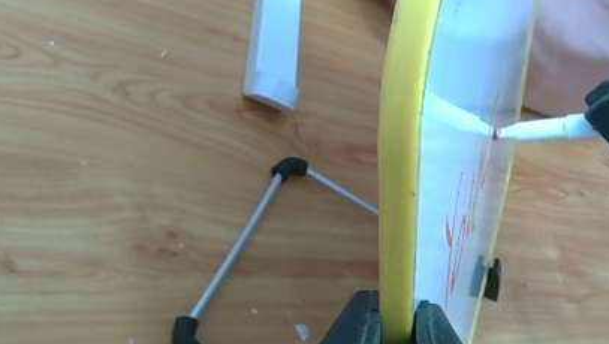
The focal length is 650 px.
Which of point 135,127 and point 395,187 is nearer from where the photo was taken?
point 395,187

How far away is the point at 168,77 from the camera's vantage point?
41.1 cm

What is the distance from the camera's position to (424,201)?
0.112 metres

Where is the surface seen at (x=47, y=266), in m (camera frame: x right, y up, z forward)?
(-0.113, -0.043, 0.304)

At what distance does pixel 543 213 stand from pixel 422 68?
19.63 inches

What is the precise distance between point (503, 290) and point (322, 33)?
9.64 inches

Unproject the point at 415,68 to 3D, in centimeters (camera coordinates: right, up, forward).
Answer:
(1.7, 1.5, 9.6)

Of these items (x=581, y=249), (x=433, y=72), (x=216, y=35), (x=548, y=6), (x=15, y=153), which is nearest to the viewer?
(x=433, y=72)

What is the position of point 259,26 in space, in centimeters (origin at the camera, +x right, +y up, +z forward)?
(-2.9, 9.9, 46.4)

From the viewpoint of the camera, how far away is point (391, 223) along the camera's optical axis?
0.108 m

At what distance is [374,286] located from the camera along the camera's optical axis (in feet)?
1.300

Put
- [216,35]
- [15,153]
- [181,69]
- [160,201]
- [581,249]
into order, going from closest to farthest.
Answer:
[15,153] < [160,201] < [181,69] < [216,35] < [581,249]

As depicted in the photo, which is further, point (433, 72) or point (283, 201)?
point (283, 201)

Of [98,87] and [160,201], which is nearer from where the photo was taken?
[160,201]

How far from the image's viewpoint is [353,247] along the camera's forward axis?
40.8 centimetres

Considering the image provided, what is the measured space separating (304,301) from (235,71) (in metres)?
0.167

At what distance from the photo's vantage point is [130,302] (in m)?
0.313

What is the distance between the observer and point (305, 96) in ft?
1.539

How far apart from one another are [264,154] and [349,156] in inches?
2.80

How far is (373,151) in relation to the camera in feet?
1.558

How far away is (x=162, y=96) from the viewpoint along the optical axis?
0.400 metres

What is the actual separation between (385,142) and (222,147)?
306 millimetres

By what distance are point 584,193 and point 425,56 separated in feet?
1.905
